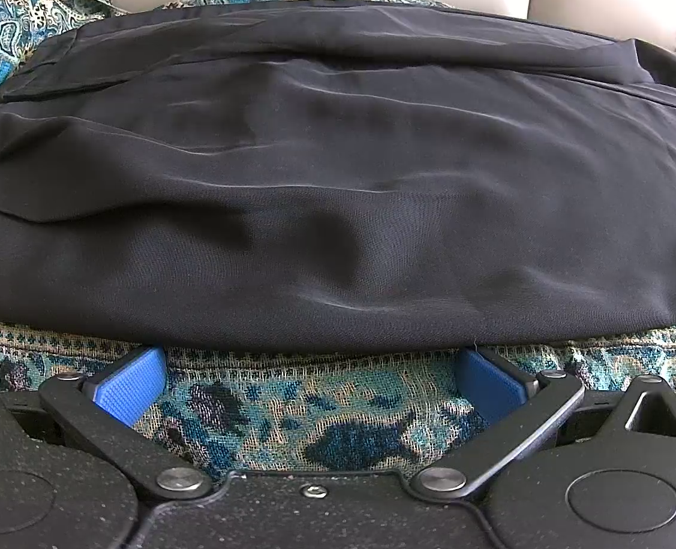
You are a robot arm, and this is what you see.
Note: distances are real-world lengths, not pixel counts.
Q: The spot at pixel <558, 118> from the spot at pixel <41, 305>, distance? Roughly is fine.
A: My estimate is 0.28 meters.
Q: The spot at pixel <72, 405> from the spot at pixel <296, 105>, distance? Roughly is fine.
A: My estimate is 0.19 meters.
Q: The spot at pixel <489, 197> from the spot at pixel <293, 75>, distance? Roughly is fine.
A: My estimate is 0.13 meters.
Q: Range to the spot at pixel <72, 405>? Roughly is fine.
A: It's 0.08 meters away.
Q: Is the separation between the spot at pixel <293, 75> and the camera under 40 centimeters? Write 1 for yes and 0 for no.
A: 1
